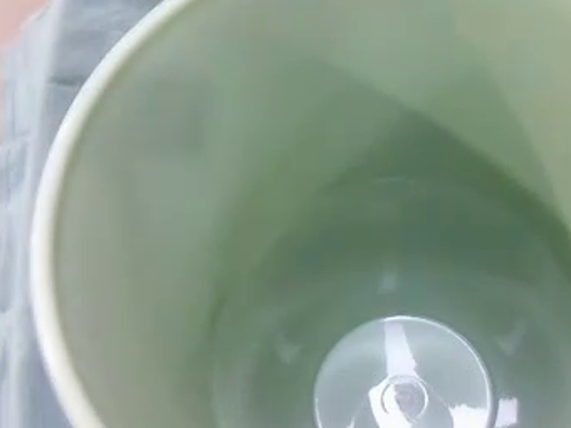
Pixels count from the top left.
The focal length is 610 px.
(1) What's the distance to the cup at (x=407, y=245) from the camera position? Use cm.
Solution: 15.6 centimetres
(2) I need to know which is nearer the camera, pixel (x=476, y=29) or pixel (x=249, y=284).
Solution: pixel (x=476, y=29)
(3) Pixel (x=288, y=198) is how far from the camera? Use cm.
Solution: 14.0 centimetres
